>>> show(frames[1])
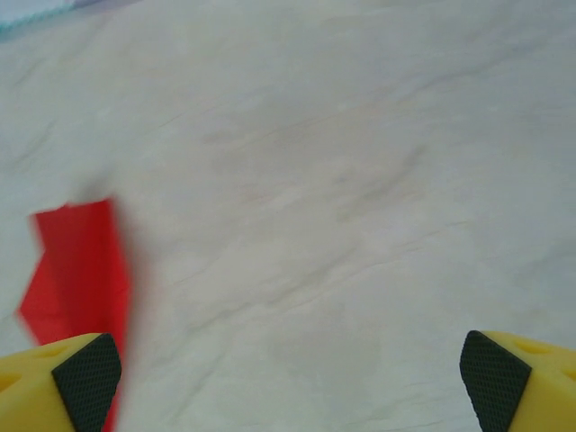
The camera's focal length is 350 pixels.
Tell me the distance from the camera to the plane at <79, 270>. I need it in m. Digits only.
0.277
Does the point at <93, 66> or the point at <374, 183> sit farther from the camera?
point at <93, 66>
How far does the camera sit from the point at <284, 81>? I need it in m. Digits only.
0.327
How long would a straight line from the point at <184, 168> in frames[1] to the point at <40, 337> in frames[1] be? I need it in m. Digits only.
0.175
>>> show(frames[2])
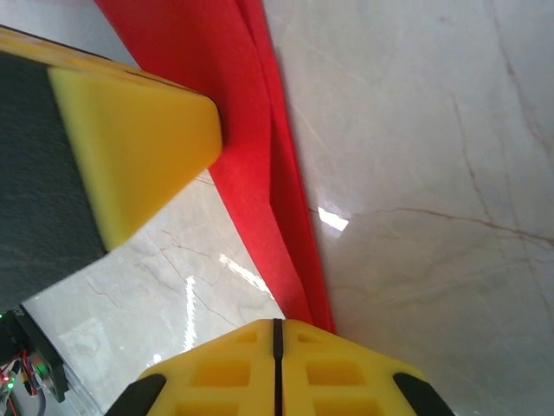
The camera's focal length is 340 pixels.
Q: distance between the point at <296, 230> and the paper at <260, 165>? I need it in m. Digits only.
0.019
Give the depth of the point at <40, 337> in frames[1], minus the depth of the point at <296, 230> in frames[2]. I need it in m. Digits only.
0.185
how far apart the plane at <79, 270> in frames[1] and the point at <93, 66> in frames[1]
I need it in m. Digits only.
0.213
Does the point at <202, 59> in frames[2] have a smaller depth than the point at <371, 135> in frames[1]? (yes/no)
Yes
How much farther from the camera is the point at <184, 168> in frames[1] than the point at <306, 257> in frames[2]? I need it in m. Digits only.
0.232
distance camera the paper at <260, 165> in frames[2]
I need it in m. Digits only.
0.085
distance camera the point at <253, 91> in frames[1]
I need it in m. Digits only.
0.328
